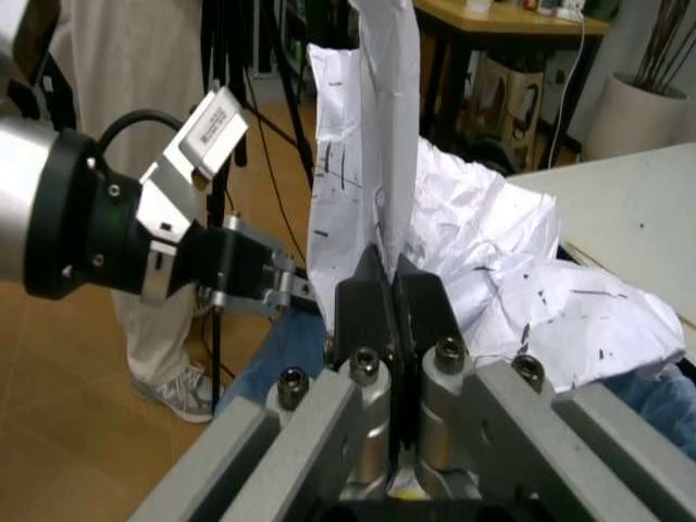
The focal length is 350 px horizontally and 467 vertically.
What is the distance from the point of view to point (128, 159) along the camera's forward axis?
69.8cm

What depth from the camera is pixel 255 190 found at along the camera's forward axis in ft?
5.791

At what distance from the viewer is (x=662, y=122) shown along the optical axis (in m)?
1.851

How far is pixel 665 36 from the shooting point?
73.35 inches

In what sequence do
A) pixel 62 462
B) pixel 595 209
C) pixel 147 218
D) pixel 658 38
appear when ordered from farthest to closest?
pixel 658 38 > pixel 62 462 > pixel 595 209 > pixel 147 218

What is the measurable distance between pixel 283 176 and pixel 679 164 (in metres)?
1.635

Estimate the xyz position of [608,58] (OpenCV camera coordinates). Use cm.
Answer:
(177.5, -103.4, 233.9)

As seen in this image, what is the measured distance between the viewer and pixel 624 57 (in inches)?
88.81

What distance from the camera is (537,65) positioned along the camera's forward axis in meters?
2.026

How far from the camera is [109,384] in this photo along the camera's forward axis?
1.045 m

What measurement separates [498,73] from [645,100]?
0.741m

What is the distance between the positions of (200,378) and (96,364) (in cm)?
35.4

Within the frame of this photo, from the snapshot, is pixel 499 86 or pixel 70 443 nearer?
pixel 70 443

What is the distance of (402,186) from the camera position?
120mm

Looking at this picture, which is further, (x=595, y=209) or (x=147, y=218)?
(x=595, y=209)

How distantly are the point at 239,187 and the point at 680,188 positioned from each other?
5.442 feet

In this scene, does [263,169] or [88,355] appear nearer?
[88,355]

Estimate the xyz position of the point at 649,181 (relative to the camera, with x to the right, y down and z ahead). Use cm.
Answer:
(34.4, -7.0, 39.2)

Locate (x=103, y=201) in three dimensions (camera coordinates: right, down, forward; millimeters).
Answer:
(-131, -25, 192)

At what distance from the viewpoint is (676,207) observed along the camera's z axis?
0.357 m

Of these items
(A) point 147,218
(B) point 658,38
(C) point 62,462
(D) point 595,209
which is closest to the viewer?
(A) point 147,218

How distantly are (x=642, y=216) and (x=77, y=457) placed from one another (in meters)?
1.214

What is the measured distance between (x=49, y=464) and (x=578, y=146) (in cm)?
313.2
